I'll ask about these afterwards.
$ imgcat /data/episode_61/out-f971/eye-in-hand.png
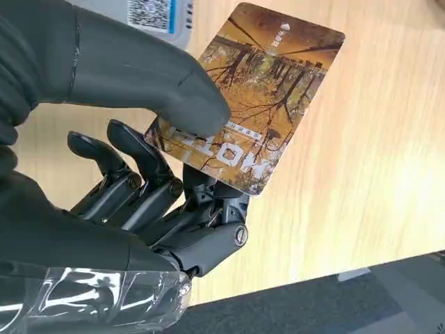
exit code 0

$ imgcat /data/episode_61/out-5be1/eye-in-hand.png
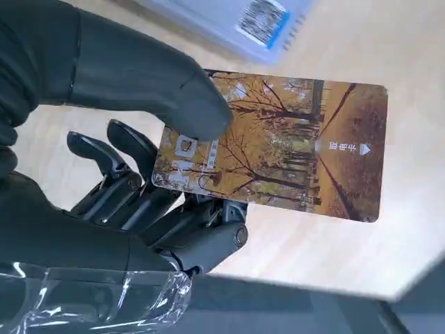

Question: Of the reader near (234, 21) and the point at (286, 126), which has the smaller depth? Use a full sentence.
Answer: Between the reader near (234, 21) and the point at (286, 126), the one closer to the camera is the point at (286, 126).

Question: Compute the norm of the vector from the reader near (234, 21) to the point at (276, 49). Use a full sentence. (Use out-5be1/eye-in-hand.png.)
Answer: The reader near (234, 21) and the point at (276, 49) sit about 3.0 cm from each other.

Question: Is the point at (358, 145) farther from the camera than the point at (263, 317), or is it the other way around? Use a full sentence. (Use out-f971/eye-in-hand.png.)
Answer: Given the point at (358, 145) and the point at (263, 317), the farther one from the lens is the point at (263, 317).

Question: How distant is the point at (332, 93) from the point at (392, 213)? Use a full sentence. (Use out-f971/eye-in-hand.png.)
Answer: Between the point at (392, 213) and the point at (332, 93), the distance is 16.6 cm.

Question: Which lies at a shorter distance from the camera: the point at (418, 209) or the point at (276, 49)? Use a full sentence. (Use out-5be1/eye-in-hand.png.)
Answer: Between the point at (418, 209) and the point at (276, 49), the one more in the foreground is the point at (276, 49).

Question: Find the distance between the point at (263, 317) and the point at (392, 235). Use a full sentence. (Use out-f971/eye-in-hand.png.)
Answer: Going straight from the point at (263, 317) to the point at (392, 235) covers 122.8 cm.

